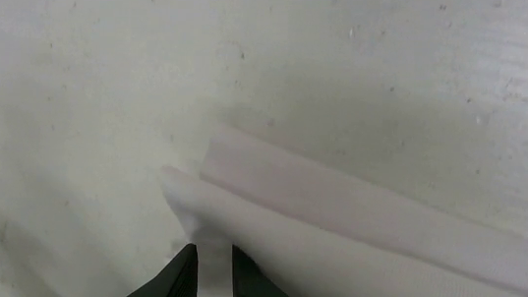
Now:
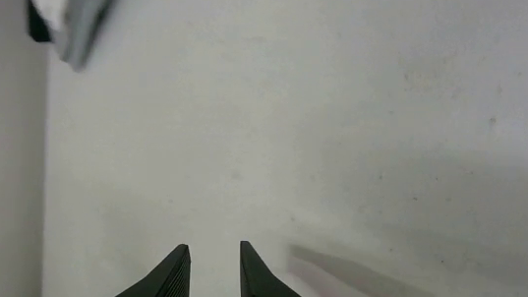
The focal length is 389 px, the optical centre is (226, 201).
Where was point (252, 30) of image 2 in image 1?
out of view
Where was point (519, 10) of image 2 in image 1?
out of view
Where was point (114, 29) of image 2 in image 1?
out of view
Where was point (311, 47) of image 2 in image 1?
out of view
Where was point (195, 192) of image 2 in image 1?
[89, 24]
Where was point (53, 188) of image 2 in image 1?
out of view
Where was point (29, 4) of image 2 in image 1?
out of view
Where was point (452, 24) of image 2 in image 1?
out of view
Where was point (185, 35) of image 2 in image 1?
out of view
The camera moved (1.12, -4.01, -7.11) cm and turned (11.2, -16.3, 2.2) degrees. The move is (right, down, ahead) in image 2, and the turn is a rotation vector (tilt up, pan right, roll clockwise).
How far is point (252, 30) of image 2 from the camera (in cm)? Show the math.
Same point in image 1: out of view, so can't triangulate
Depth ≈ 24.1 cm
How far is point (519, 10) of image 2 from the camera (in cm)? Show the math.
Same point in image 1: out of view, so can't triangulate
Depth ≈ 14.2 cm
